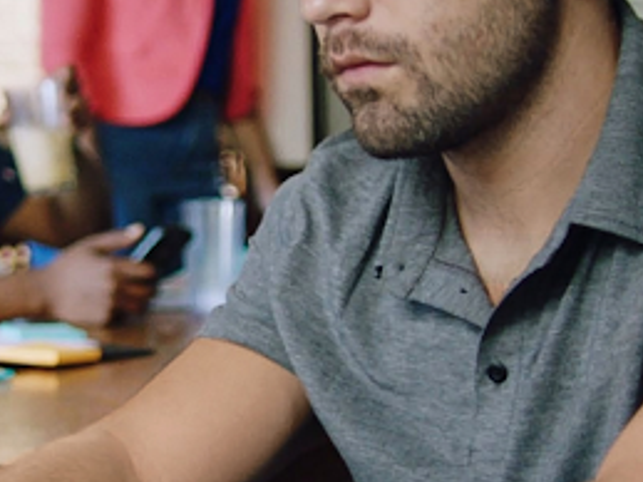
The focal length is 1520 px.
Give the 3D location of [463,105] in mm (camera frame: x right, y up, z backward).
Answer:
(101, 97, -1104)

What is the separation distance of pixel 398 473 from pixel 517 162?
245 millimetres

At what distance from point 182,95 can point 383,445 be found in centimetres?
179

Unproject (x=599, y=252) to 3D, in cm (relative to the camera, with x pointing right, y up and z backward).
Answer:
(19, -1, -104)

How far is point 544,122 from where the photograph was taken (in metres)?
1.15

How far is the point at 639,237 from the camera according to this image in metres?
1.01

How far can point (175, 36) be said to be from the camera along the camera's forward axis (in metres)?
2.85

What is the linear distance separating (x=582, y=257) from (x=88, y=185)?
1.32 metres

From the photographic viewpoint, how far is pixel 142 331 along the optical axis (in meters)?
1.79

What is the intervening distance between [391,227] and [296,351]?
12cm

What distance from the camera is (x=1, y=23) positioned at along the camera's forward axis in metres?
6.19

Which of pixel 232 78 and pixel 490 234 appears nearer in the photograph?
pixel 490 234

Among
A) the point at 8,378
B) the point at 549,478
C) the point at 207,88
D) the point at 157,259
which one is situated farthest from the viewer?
the point at 207,88

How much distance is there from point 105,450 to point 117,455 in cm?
1

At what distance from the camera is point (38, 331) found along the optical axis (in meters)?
1.65

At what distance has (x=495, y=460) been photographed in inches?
41.3

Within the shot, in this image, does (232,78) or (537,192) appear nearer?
(537,192)

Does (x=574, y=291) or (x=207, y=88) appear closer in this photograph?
(x=574, y=291)

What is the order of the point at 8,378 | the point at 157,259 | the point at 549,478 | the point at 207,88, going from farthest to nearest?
the point at 207,88 → the point at 157,259 → the point at 8,378 → the point at 549,478

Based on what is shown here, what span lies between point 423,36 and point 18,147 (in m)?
1.05

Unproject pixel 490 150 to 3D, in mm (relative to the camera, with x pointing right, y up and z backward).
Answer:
(124, 67, -1139)

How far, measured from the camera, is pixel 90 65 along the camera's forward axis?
2.79 m

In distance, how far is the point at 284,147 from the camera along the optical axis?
4.29 m
